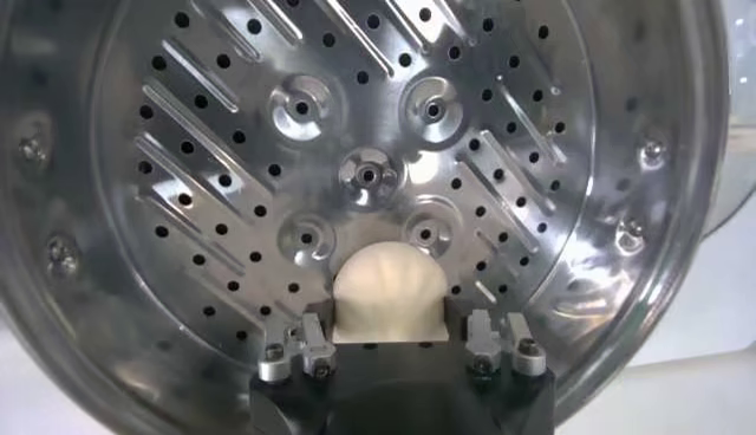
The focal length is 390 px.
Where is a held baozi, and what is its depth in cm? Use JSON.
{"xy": [390, 284], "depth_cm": 23.4}
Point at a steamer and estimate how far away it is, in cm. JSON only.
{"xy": [662, 235], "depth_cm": 20.5}
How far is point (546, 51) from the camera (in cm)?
22.2
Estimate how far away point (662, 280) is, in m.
0.203
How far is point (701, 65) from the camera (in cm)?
17.4
